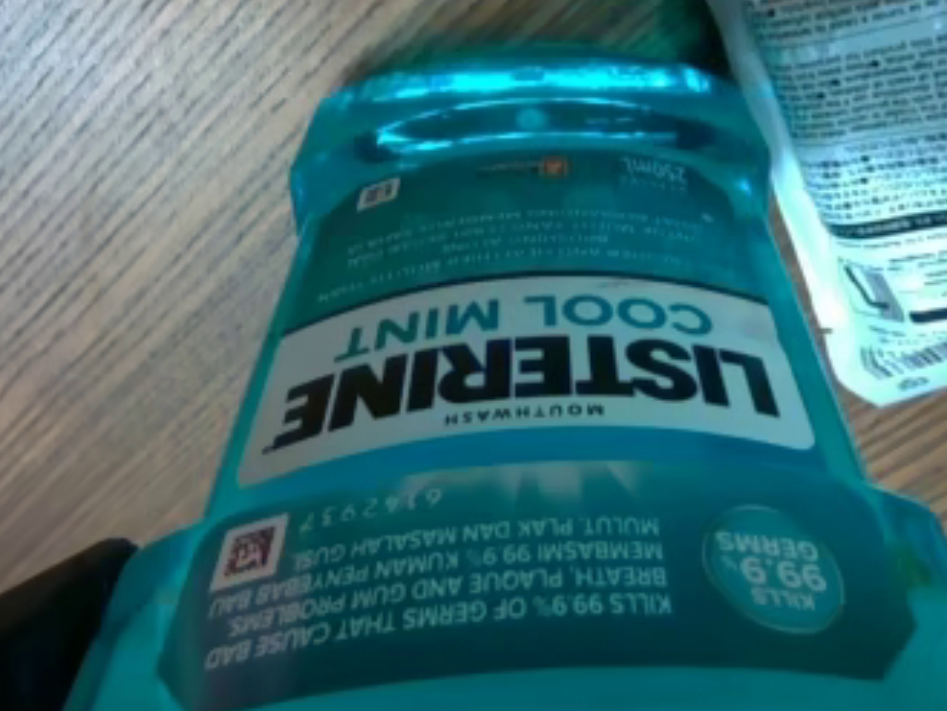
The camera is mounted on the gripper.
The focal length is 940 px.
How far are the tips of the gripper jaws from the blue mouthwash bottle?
0.031 meters
